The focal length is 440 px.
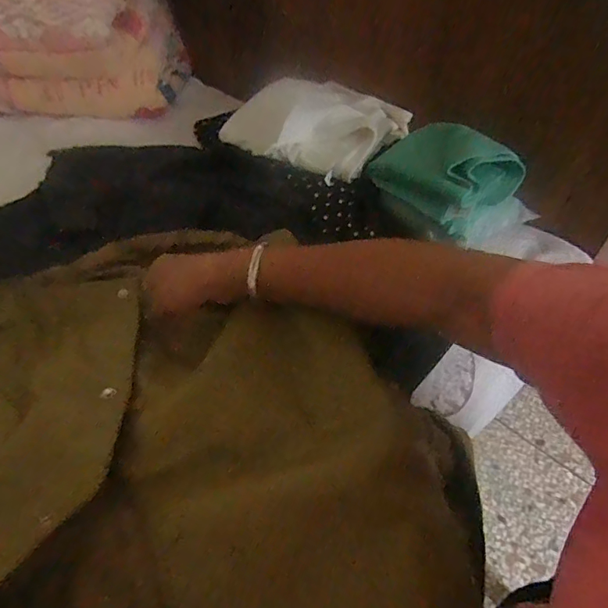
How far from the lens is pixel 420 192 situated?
541 millimetres

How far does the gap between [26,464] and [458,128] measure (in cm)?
56.5

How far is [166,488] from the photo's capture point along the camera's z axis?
0.341 metres

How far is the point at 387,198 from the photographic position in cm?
57.4

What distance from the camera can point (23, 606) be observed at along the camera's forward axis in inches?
10.93

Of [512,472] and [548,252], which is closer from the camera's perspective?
[548,252]

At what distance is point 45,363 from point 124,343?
0.068 m

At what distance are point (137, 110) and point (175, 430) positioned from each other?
2.135 feet

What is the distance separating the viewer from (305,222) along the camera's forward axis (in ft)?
1.953

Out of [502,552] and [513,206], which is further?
[502,552]

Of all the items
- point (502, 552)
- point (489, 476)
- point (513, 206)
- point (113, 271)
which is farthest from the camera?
point (489, 476)

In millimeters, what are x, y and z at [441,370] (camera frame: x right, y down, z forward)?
(146, 71, 469)

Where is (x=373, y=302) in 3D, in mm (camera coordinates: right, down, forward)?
(60, -2, 381)

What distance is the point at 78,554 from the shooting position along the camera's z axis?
302 millimetres

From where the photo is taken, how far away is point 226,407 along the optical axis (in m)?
0.380

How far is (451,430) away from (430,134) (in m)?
0.357

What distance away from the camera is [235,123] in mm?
658

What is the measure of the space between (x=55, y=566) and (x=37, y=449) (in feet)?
0.283

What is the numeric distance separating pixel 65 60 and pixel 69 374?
0.581 m

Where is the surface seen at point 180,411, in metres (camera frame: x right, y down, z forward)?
(-0.104, 0.090, 0.374)

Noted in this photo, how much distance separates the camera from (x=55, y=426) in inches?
13.97

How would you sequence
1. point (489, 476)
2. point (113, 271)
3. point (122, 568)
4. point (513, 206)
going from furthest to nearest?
point (489, 476)
point (513, 206)
point (113, 271)
point (122, 568)

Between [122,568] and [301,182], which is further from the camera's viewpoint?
[301,182]
